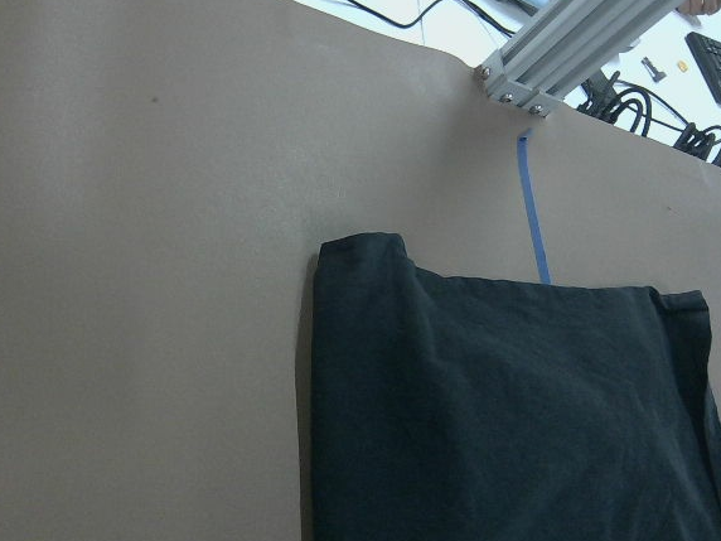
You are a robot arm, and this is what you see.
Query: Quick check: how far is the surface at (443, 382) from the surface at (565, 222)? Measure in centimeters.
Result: around 21.3 centimeters
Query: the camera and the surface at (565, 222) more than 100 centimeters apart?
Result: no
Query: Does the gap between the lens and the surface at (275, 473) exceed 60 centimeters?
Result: no
